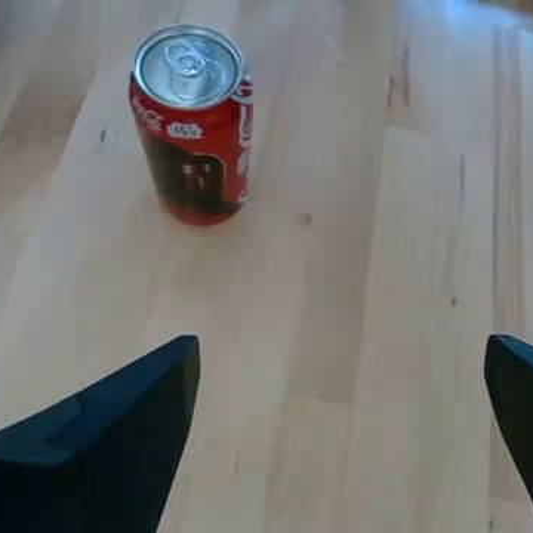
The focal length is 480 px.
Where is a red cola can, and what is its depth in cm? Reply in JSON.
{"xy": [191, 83], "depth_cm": 23.7}
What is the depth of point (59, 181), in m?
0.339
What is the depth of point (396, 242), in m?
0.354
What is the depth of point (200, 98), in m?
0.235
